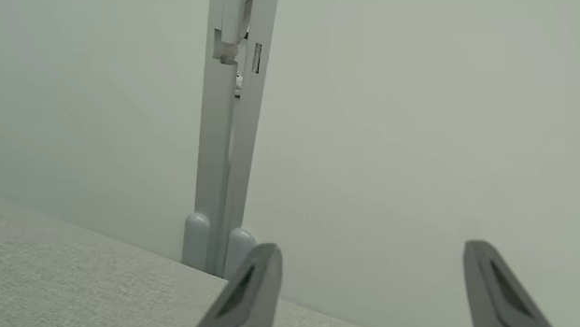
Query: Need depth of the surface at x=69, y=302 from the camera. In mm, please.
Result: ~329mm
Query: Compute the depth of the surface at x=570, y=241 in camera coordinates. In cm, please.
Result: ~51.9cm
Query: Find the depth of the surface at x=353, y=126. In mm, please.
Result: ~569mm
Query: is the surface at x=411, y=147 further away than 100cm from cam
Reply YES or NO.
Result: NO
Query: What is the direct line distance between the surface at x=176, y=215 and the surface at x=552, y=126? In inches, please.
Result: ~20.6in
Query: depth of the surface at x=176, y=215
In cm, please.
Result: ~71.1cm
